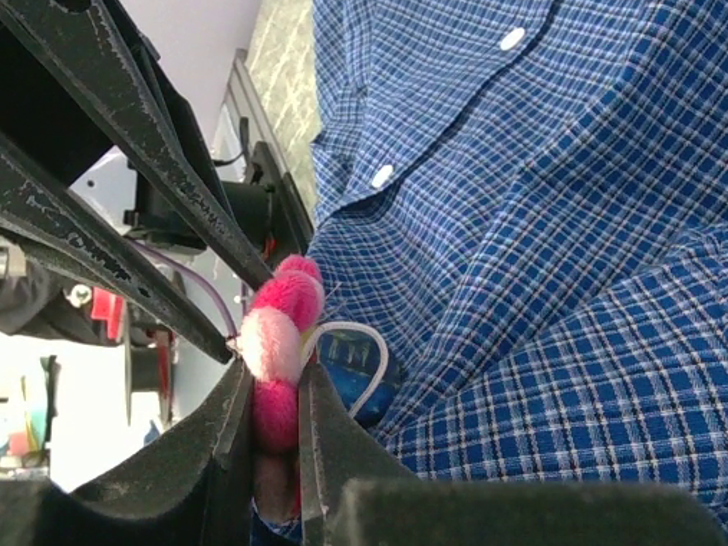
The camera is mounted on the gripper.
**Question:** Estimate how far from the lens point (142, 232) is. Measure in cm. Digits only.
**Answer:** 52.7

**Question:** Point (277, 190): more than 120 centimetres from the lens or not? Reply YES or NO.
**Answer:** NO.

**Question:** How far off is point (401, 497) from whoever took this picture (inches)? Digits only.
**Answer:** 1.3

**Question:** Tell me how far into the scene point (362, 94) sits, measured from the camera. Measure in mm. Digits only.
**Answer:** 407

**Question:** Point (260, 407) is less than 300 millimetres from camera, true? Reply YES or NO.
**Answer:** YES.

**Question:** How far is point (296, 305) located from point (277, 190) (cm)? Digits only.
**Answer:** 48.0

